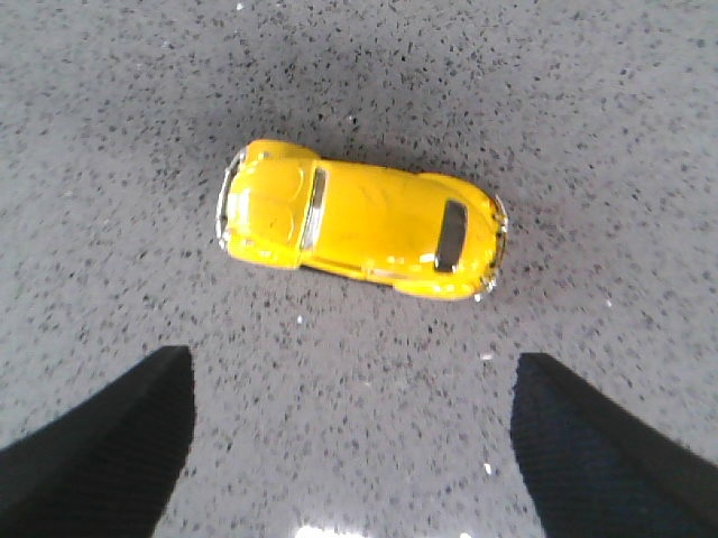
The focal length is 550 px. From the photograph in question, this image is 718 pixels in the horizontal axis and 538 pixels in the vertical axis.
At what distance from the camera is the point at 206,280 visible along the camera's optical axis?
232 mm

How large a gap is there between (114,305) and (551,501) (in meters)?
0.192

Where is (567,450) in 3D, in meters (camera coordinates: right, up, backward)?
(0.035, -0.032, -0.093)

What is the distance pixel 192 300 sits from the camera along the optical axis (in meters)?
0.232

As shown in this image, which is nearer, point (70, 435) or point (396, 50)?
point (70, 435)

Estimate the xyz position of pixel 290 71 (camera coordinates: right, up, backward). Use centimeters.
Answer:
(-2.7, 7.8, -23.3)

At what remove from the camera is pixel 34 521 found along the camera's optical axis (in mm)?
61

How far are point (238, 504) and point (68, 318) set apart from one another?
105 millimetres

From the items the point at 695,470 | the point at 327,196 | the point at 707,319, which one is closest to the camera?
the point at 695,470

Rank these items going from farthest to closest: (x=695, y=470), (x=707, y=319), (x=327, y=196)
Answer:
(x=707, y=319)
(x=327, y=196)
(x=695, y=470)

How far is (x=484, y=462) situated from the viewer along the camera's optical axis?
0.226 m

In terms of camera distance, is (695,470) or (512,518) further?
(512,518)

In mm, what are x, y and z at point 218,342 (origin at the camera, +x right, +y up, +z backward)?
(-57, -36, -232)

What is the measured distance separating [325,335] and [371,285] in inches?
1.12

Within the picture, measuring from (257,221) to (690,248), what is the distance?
17.3cm

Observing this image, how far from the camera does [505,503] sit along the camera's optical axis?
0.225 metres

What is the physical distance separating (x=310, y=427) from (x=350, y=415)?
18mm

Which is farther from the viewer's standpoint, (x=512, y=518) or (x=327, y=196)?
(x=512, y=518)

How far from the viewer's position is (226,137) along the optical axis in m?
0.233

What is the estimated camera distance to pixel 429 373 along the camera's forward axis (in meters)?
0.228

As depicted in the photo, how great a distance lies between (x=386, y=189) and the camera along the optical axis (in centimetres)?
19.3

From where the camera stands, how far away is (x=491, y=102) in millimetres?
229

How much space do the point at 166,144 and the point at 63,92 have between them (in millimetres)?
49
